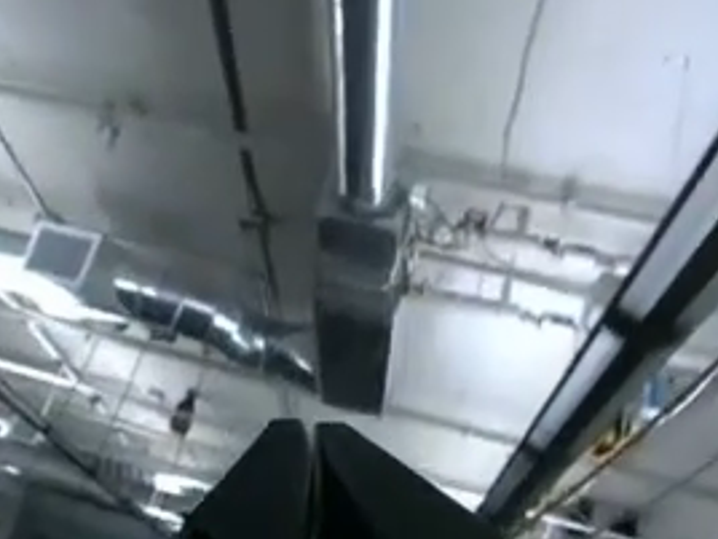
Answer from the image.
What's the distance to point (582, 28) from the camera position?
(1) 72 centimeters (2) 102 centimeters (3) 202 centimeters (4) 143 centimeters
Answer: (3)
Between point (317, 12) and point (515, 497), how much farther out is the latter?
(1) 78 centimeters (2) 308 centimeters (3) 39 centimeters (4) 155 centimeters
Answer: (4)
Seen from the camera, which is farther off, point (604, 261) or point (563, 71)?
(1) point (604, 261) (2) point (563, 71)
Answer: (1)
